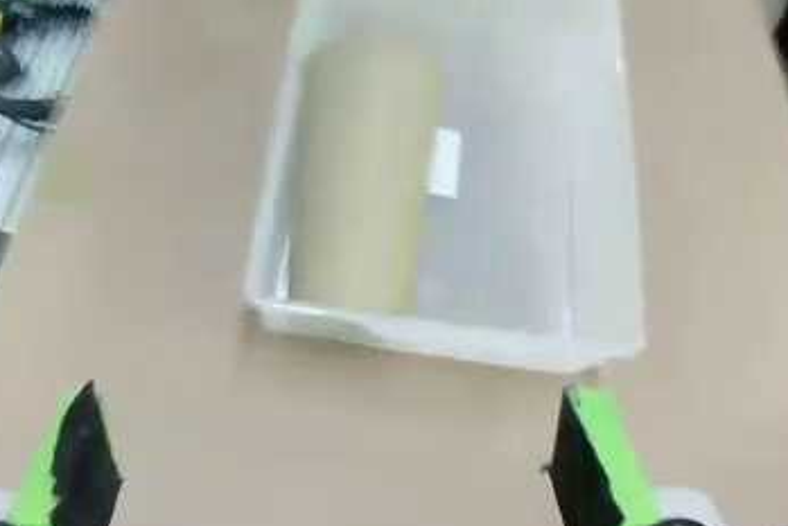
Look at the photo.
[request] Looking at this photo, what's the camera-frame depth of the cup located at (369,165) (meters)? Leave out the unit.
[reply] 0.441
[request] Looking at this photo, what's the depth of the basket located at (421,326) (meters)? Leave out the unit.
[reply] 0.404
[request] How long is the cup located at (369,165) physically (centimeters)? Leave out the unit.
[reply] 14.7
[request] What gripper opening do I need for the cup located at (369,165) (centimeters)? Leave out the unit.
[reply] 7.0
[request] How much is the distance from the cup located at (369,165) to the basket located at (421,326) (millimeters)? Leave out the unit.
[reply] 92
